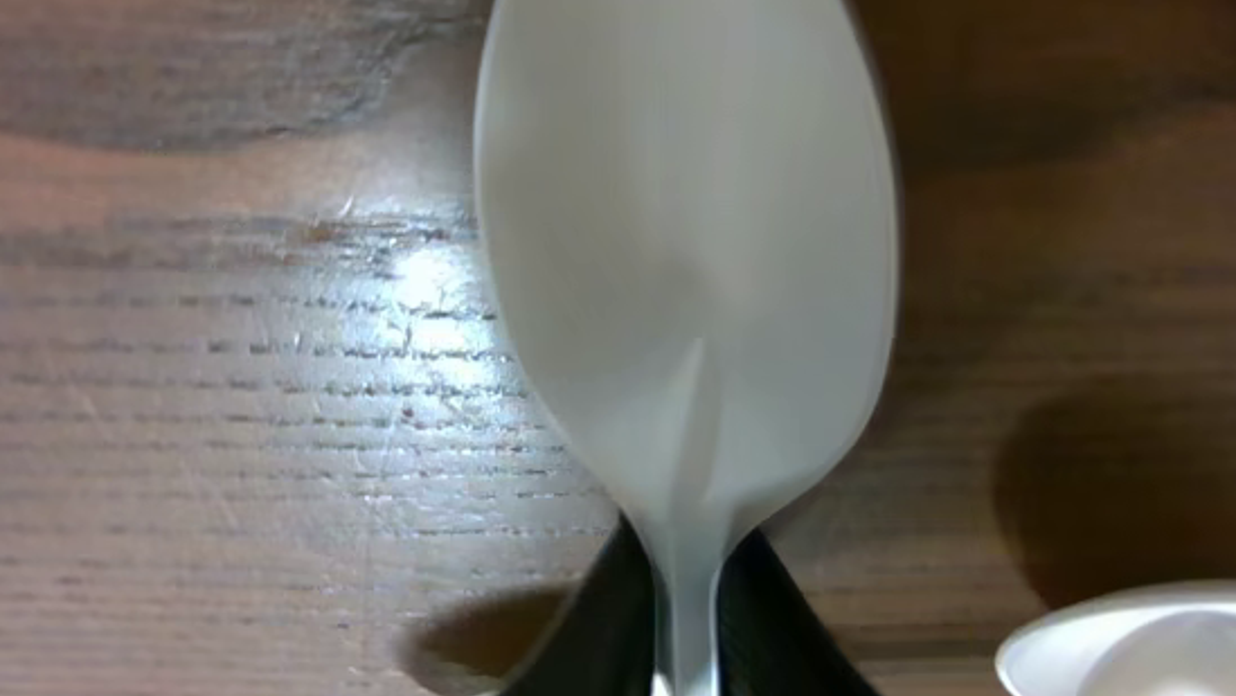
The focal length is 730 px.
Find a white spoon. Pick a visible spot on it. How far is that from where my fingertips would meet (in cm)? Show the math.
Where the fingertips would meet: pixel (671, 576), depth ≈ 9.5 cm
White spoon: pixel (683, 149), depth ≈ 6.7 cm
Ahead = object depth - fingertip depth = 6.7 - 9.5 = -2.8 cm
Right of the fingertips ≈ 0.1 cm
Down from the fingertips ≈ -4.9 cm
Distance = √(ahead² + right² + down²) = √((-2.8)² + 0.1² + (-4.9)²) = 5.6 cm
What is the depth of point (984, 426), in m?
0.085
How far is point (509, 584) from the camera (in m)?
0.101
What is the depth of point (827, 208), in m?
0.070
